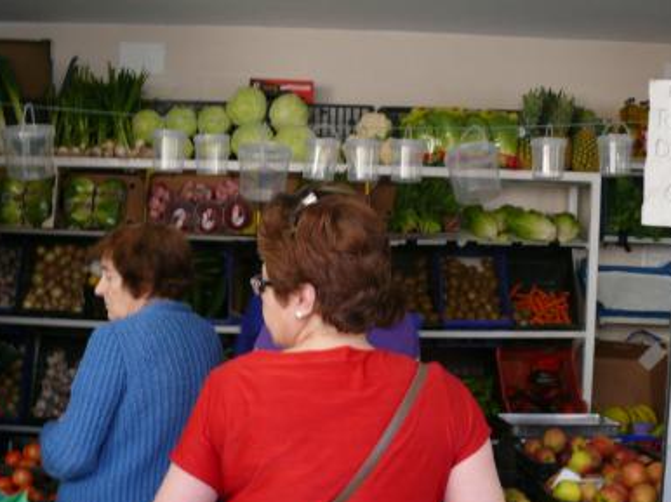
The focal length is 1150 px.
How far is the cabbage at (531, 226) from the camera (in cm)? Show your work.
Opposite edges: (506, 224), (556, 229)
Actual span ≈ 27.2 cm
Span in pixels = √((556 - 506)² + (229 - 224)²) = 50 px
Depth = focal length · actual span / span in pixels = 1150 · 27.2 / 50 = 625.6 cm
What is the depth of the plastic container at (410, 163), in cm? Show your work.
Opposite edges: (407, 138), (407, 182)
Actual span ≈ 19.0 cm
Span in pixels = 182 - 138 = 44 px
Depth = focal length · actual span / span in pixels = 1150 · 19.0 / 44 = 496.6 cm
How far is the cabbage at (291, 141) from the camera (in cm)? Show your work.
Opposite edges: (273, 137), (312, 136)
Actual span ≈ 20.2 cm
Span in pixels = √((312 - 273)² + (137 - 136)²) = 39 px
Depth = focal length · actual span / span in pixels = 1150 · 20.2 / 39 = 595.6 cm
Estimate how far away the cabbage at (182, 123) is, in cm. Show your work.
Opposite edges: (164, 120), (197, 120)
Actual span ≈ 17.5 cm
Span in pixels = 197 - 164 = 33 px
Depth = focal length · actual span / span in pixels = 1150 · 17.5 / 33 = 609.8 cm
